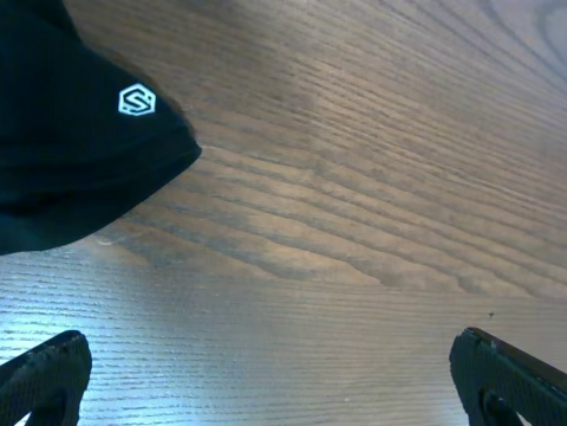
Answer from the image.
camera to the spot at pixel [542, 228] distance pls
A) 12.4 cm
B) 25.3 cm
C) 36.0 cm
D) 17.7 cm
C) 36.0 cm

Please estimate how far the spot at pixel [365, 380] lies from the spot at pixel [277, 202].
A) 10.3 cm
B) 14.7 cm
B) 14.7 cm

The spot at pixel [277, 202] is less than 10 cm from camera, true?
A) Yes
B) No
B) No

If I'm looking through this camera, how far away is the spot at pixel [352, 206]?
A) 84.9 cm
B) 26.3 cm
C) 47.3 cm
B) 26.3 cm

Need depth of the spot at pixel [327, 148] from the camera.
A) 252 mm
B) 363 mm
A) 252 mm

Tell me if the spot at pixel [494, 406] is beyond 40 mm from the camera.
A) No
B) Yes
B) Yes

